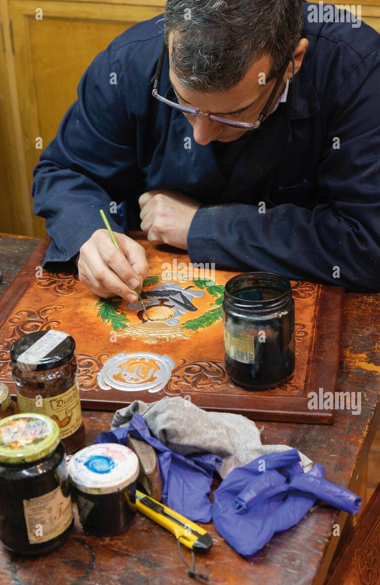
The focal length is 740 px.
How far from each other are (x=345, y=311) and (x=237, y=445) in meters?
0.52

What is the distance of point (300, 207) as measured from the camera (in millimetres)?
1779

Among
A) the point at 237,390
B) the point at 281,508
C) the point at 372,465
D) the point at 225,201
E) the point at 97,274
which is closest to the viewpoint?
the point at 281,508

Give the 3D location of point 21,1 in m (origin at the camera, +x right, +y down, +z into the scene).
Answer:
(-0.67, -1.15, 2.95)

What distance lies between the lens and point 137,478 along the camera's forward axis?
1.02 m

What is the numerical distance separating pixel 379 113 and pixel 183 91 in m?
0.47

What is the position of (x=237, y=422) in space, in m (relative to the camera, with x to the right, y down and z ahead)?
(0.07, 0.21, 1.17)

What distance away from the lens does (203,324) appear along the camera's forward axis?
1478 millimetres

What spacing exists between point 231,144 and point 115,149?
300 millimetres

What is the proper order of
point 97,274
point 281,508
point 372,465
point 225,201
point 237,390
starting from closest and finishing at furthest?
point 281,508 < point 237,390 < point 97,274 < point 225,201 < point 372,465

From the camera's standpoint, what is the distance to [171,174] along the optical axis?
5.90 feet

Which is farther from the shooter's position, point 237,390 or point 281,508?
point 237,390

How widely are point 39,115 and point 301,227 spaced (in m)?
1.84

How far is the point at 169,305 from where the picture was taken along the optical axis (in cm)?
155

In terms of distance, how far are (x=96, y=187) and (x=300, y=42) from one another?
61 centimetres

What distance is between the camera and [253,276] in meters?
1.31

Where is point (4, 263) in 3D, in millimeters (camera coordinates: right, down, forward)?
(-445, -69, 1786)

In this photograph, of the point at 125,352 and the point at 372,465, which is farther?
the point at 372,465

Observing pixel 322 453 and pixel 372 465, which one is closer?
pixel 322 453

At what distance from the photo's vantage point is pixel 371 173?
1.60 meters

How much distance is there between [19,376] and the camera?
1089 millimetres

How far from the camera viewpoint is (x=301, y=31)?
1.50 metres

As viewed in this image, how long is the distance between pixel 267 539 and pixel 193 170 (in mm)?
982
